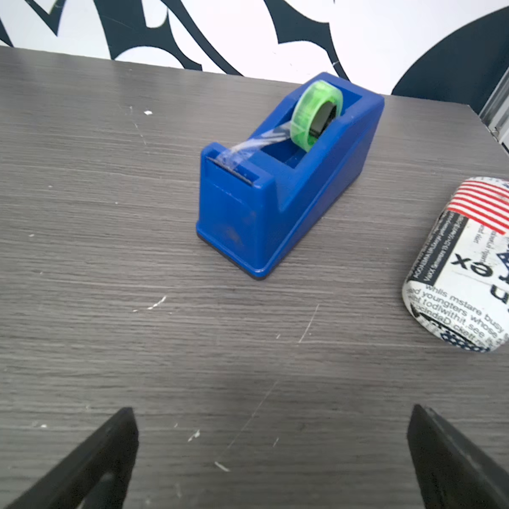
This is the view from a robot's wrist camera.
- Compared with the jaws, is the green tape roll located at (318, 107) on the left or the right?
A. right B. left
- A
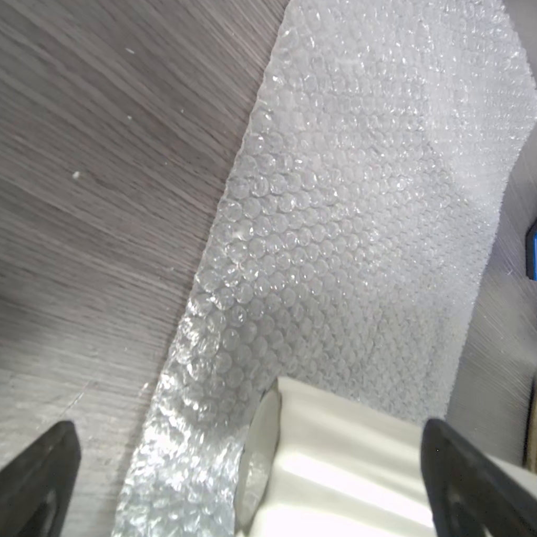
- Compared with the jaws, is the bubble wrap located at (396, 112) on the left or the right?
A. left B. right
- B
